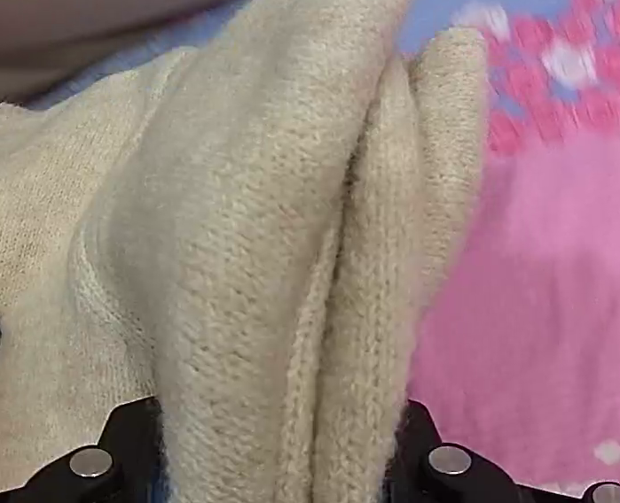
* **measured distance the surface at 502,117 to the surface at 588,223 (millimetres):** 94
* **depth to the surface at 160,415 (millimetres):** 90
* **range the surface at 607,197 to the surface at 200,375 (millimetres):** 284
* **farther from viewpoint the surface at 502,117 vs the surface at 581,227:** surface at 502,117
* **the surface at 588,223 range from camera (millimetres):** 284
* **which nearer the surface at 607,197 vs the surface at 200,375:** surface at 200,375
